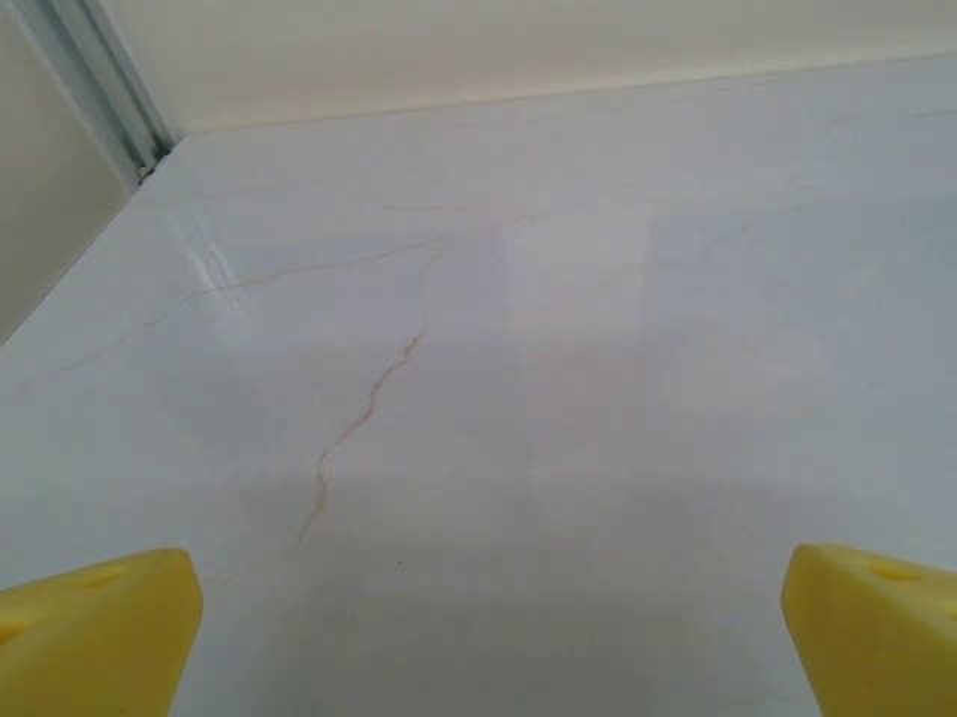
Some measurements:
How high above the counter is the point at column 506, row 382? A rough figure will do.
The point at column 506, row 382 is 0 centimetres above the counter.
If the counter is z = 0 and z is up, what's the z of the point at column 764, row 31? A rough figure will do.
Relative to the counter, the height of the point at column 764, row 31 is 2 centimetres.
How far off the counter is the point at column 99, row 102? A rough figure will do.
Measured up from the counter, the point at column 99, row 102 is at 3 centimetres.
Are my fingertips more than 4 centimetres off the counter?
Yes.
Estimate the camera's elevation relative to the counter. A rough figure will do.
The lens's height over the counter is 17 centimetres.
